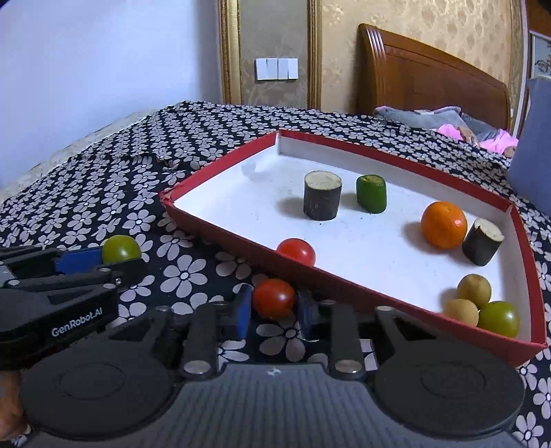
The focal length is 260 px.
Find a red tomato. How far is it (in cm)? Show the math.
Pixel: (297, 249)
Endpoints: (281, 242), (315, 257)
Size in pixels = √((315 - 281)² + (257 - 242)²) = 37 px
True size ≈ 2.5 cm
Depth = focal length · true size / size in pixels = 260 · 2.5 / 37 = 17.6 cm
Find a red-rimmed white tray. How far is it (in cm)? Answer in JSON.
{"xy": [241, 203], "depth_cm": 25.2}
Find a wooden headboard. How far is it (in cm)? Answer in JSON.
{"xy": [406, 73], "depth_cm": 96.0}
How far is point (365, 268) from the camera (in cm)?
18.3
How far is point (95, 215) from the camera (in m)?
0.25
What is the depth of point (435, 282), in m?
0.17
